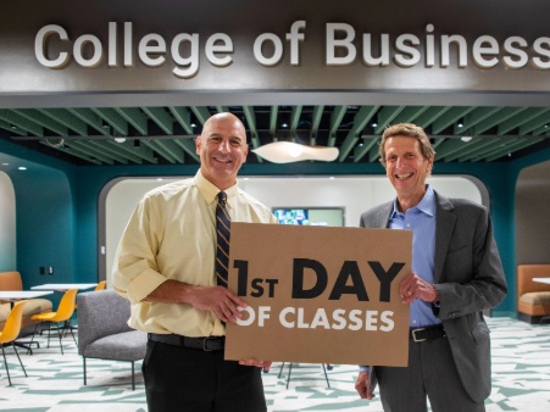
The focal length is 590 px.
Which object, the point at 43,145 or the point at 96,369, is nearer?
the point at 96,369

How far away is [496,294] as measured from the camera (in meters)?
1.94

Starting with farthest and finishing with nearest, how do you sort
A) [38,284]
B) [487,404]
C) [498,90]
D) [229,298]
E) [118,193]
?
[118,193] > [38,284] > [487,404] > [498,90] > [229,298]

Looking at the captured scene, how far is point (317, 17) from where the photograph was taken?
399cm

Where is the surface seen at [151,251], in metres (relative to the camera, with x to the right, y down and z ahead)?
(-0.39, 0.14, 1.87)

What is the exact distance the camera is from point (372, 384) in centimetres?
213

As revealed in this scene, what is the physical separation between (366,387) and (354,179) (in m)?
12.5

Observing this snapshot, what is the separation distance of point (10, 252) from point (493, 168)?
376 inches

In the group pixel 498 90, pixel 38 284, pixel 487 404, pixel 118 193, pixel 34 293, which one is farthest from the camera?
pixel 118 193

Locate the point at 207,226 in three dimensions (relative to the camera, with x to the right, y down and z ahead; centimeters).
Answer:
(-22, 7, 192)

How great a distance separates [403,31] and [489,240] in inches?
93.7

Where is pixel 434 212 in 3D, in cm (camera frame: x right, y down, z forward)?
(56, 2, 205)

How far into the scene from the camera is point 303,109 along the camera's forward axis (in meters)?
8.03

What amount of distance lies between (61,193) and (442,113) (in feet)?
24.6

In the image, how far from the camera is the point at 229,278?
1776 millimetres

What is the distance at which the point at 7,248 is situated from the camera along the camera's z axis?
11192 mm

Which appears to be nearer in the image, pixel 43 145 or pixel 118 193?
pixel 43 145

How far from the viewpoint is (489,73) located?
13.2 feet

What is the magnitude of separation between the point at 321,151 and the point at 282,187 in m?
7.34

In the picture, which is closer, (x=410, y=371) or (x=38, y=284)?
(x=410, y=371)

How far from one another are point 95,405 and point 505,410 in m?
3.67

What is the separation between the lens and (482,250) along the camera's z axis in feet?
6.60

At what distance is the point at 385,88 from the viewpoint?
4001mm
